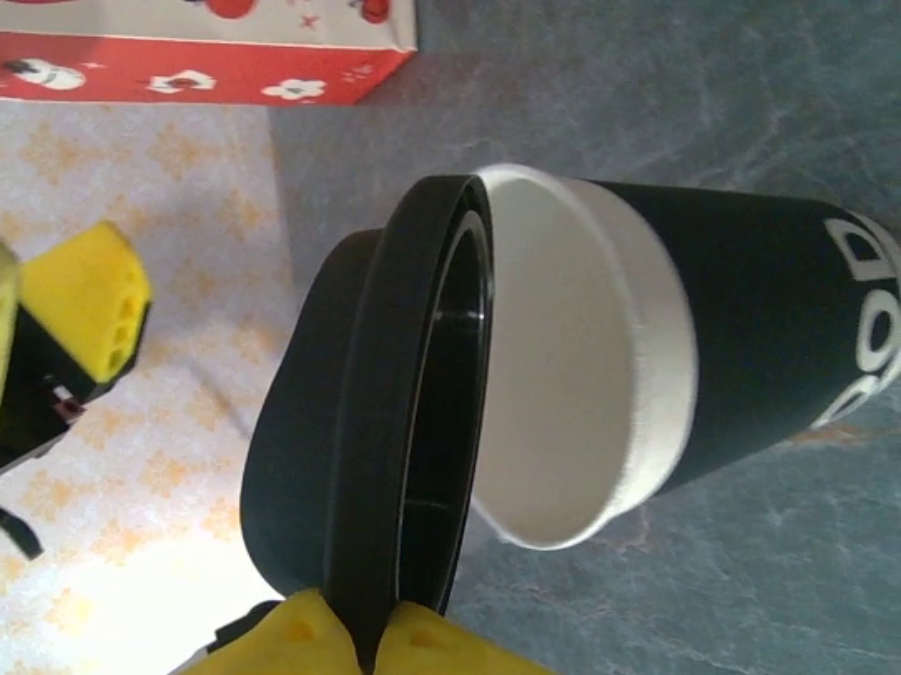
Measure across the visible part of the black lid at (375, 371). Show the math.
Physical size ~ 6.3 cm
Endpoints: (336, 611), (405, 196)
Size in pixels = sqrt((405 - 336)**2 + (611 - 196)**2) = 421 px
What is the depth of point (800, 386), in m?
0.14
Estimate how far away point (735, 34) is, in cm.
20.0
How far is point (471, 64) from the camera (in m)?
0.33
